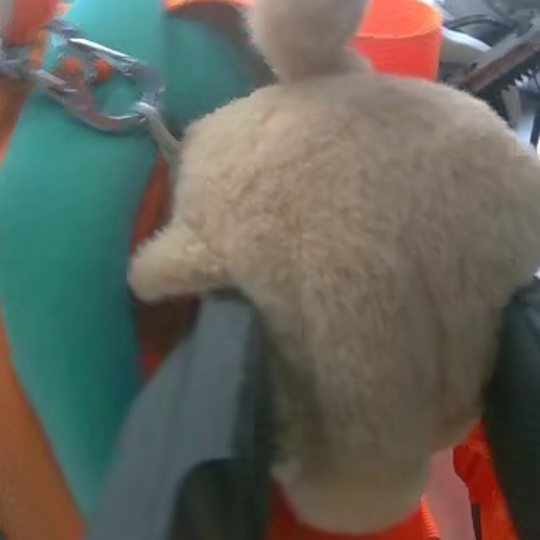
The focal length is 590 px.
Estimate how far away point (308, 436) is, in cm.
8.3
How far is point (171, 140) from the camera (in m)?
0.094
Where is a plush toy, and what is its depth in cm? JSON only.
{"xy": [377, 265], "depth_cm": 7.7}
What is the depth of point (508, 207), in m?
0.082
